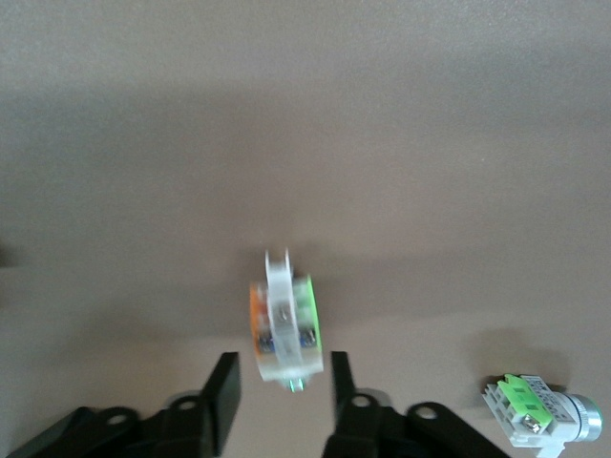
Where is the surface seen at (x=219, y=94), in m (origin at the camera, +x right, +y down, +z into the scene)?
(-0.038, -0.058, 0.156)

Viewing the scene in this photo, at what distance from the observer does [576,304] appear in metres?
0.215

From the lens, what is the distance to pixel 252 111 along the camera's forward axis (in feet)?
0.522

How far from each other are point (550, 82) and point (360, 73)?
84 mm

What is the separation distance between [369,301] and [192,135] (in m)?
0.125

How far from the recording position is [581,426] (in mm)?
218

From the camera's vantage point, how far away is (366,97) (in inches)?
6.28

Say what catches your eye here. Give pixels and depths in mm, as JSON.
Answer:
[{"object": "small white switch block", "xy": [283, 329], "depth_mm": 162}]

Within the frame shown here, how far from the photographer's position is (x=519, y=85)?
161mm

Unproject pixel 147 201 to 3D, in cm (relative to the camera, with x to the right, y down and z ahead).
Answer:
(-7.6, -1.5, 17.4)

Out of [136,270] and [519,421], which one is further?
[519,421]

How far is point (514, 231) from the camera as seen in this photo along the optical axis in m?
0.192

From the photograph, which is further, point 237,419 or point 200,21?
point 237,419

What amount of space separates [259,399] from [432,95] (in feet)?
0.658

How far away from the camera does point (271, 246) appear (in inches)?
7.41

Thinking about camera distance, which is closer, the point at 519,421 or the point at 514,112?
the point at 514,112

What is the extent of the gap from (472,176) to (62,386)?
261 mm

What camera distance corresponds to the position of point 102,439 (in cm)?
9.9
